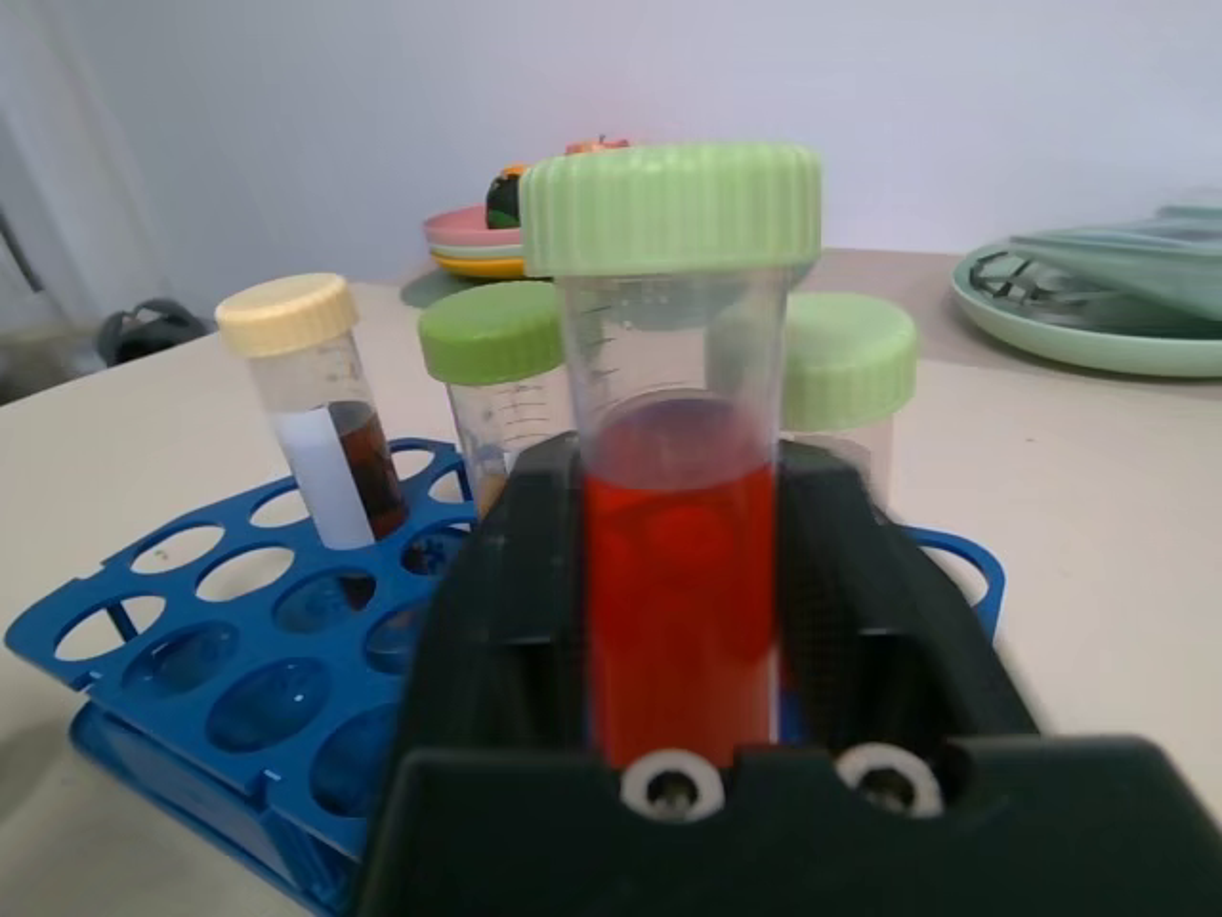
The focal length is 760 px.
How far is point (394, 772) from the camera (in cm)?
6.2
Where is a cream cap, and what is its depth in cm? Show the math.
Pixel: (291, 314)
Opposite edges: (219, 332), (353, 298)
Span in pixels = √((353 − 219)² + (332 − 298)²) = 138 px
Real span ≈ 3.4 cm
Distance = focal length × real span / span in pixels = 760 × 3.4 / 138 = 18.7 cm
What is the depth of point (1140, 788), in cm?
5.4
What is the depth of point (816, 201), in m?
0.072
